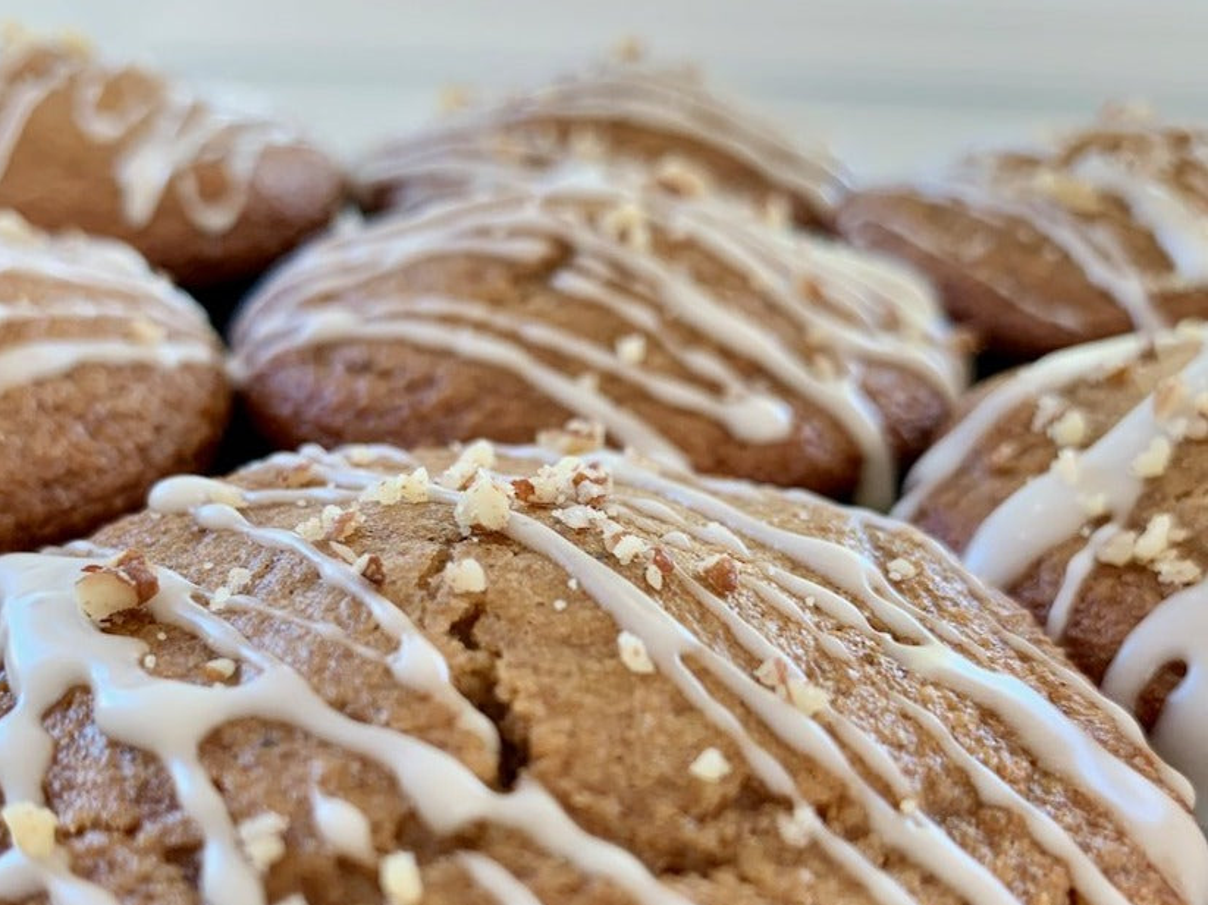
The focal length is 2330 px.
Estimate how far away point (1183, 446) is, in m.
0.188
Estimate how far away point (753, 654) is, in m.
0.163
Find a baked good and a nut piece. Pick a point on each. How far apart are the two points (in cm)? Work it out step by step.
Baked good: pixel (608, 336), depth ≈ 21.8 cm
Nut piece: pixel (116, 587), depth ≈ 16.6 cm
Difference across the image ≈ 4.5 cm
Depth difference = 21.8 - 16.6 = 5.2 cm
Straight-line distance = √(difference across the image² + depth difference²) = √(4.5² + 5.2²) = 6.9 cm
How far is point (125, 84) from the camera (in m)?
0.272
